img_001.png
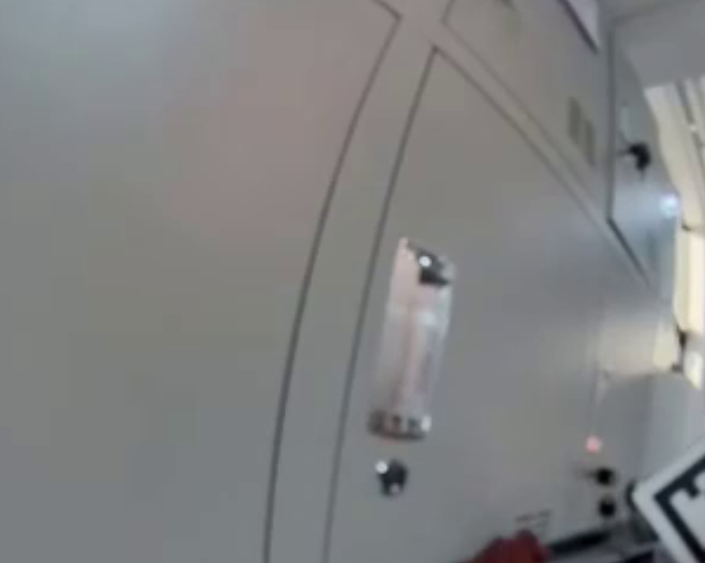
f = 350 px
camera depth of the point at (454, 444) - 7.9 in
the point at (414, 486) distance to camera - 7.0 in
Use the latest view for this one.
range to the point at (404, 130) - 8.6 in
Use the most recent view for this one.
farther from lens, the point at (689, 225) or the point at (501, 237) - The point at (689, 225)
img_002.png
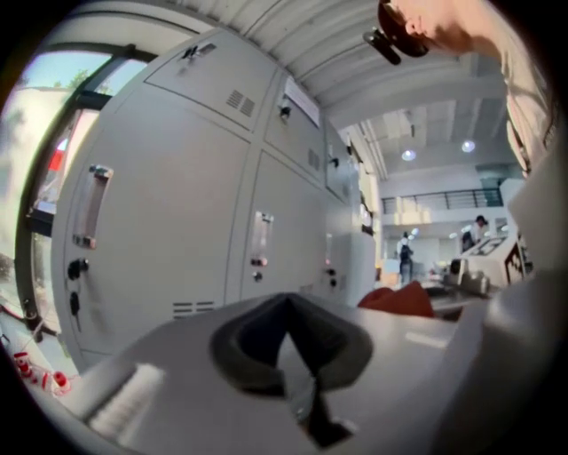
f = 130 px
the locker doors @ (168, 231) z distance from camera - 6.1 in
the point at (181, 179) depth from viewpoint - 6.7 in
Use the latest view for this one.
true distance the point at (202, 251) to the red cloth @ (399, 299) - 9.9 in
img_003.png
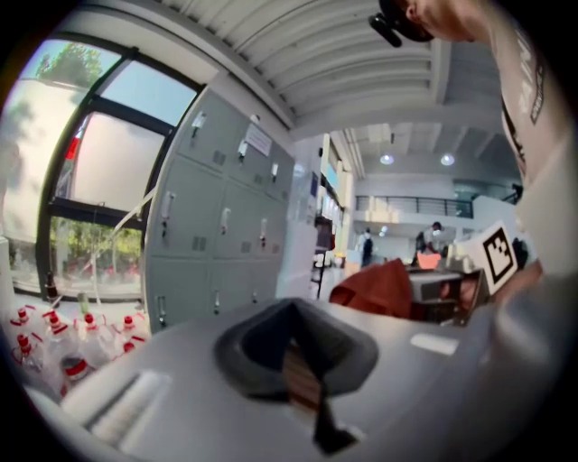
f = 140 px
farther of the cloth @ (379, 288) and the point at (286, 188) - The point at (286, 188)
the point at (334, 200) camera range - 184.3 in
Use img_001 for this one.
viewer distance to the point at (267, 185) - 6.7 in
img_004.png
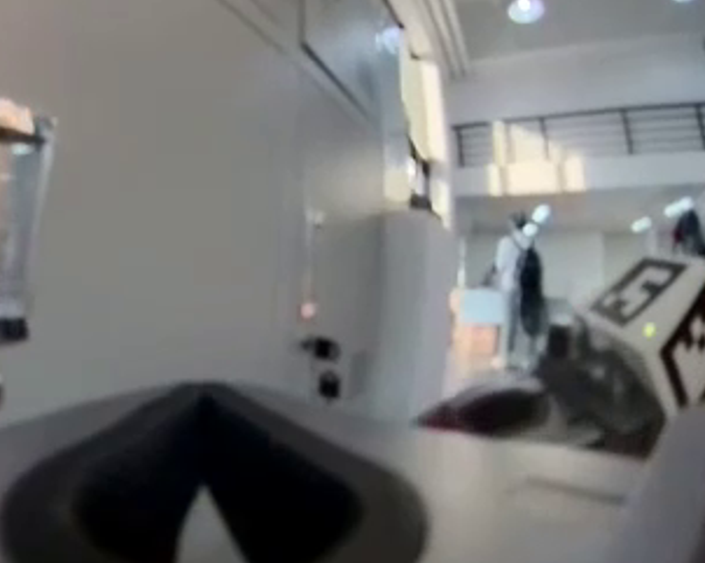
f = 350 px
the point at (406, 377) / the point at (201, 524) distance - 17.4 in
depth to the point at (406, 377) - 25.0 in
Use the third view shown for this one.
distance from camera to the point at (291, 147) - 73.0 in
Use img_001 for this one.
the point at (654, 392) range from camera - 18.4 in
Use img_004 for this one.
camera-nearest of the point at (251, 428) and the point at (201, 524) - The point at (251, 428)
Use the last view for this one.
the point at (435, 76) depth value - 228.9 in
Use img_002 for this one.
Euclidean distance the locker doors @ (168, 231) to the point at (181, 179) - 3.2 in
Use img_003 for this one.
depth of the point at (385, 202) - 228.3 in
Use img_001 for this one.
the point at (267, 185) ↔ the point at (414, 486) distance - 6.8 in
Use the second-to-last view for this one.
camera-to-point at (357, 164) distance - 228.6 in
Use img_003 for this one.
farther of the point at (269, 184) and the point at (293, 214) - The point at (293, 214)
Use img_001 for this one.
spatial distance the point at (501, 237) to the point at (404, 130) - 4.0 in
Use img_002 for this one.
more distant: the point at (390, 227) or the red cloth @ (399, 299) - The point at (390, 227)
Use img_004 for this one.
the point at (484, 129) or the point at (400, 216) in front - The point at (400, 216)
